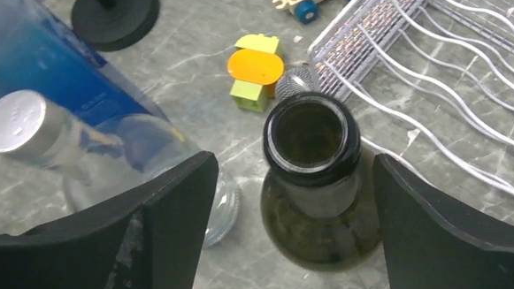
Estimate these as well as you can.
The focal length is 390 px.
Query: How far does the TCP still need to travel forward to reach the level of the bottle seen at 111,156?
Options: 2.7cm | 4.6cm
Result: 4.6cm
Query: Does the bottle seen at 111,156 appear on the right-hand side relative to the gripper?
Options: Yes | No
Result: No
